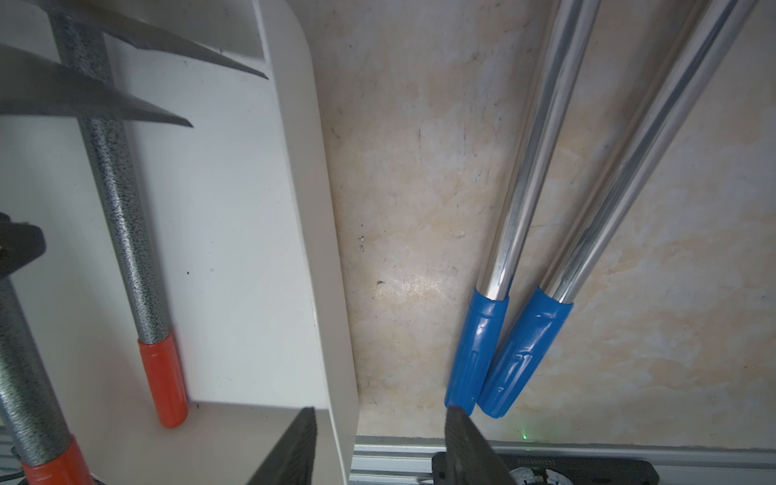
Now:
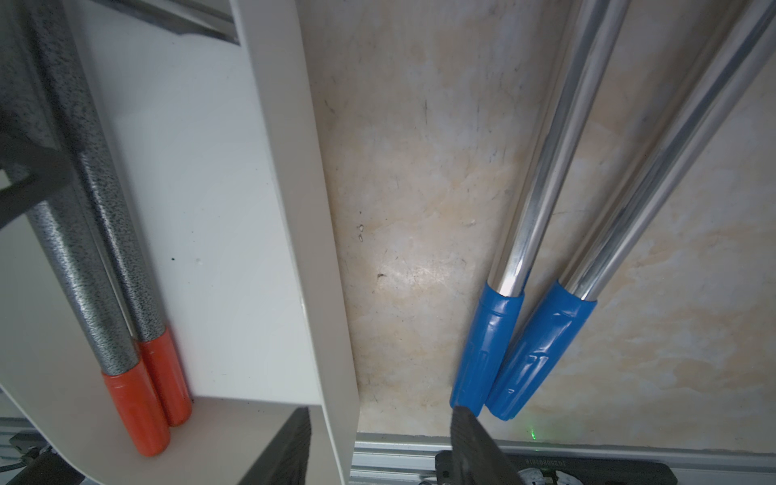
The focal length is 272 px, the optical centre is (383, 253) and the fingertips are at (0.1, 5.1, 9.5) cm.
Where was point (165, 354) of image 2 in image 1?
[167, 357]
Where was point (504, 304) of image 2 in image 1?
[491, 307]
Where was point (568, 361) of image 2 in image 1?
[553, 362]
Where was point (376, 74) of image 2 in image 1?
[376, 107]
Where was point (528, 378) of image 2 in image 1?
[515, 376]
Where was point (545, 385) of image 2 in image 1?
[532, 384]
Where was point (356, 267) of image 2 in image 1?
[357, 275]
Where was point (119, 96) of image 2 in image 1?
[149, 125]
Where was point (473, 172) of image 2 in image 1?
[461, 190]
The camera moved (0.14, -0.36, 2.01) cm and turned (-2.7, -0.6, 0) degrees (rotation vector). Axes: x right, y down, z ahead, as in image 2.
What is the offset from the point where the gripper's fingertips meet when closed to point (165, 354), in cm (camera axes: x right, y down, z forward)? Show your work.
Same point in image 1: (167, 357)
Lens distortion: small
Corrected for the turn = (167, 357) rotated by (2.7, 0.6, 0) degrees = (175, 342)
Disparity in y = 342 - 354 = -12 px
Pixels from centre = 342 - 253 = 89 px
Depth = (focal length * move down - pixels from centre * move ahead) / disparity = (272 * (-0.36) - 89 * 2.01) / (-12) = (-97.92 - 178.89) / (-12) = -276.81 / (-12) = 23.1 cm
Right of the camera ≈ -18.6 cm
Down from the camera ≈ 7.9 cm
Offset = (right, down, depth) - fingertips = (-18.6, 7.9, 23.1) - (0.1, 5.1, 9.5) = (-18.7, 2.8, 13.6) cm
If I closed now, would that point be between the fingertips? no
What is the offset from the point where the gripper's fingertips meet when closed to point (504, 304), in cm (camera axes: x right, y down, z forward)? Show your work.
Same point in image 1: (491, 307)
Lens distortion: small
Corrected for the turn = (491, 307) rotated by (2.7, 0.6, 0) degrees = (493, 294)
Disparity in x = 493 - 504 = -11 px
Pixels from centre = 493 - 383 = 110 px
Depth = (focal length * move right - pixels from centre * move ahead) / disparity = (272 * 0.14 - 110 * 2.01) / (-11) = (38.08 - 221.1) / (-11) = -183.02 / (-11) = 16.6 cm
Right of the camera ≈ 7.4 cm
Down from the camera ≈ 2.9 cm
Offset = (right, down, depth) - fingertips = (7.4, 2.9, 16.6) - (0.1, 5.1, 9.5) = (7.3, -2.2, 7.1) cm
If I closed now, would that point be between the fingertips? no
